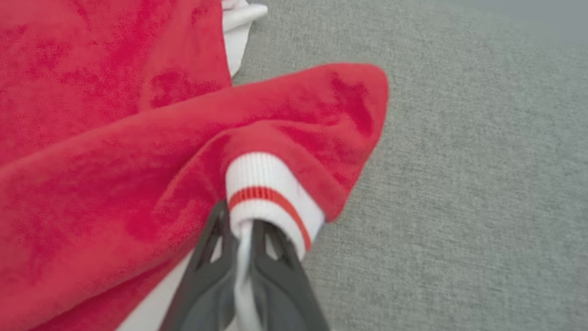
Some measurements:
shallower of the point at x=529, y=290 and the point at x=407, y=120 = The point at x=529, y=290
the point at x=407, y=120 → the point at x=216, y=19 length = 9.2 centimeters
camera range to the point at x=432, y=50 = 21.5 centimeters
closer to camera (the point at x=145, y=147 vs the point at x=216, y=19) = The point at x=145, y=147
